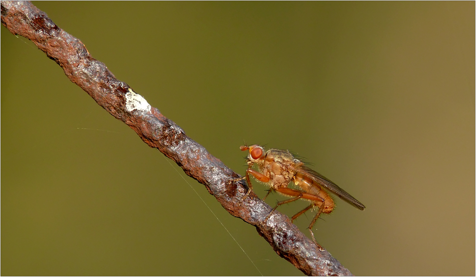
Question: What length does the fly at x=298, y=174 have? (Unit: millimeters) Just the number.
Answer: 11

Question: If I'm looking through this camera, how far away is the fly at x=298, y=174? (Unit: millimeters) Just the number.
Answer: 36

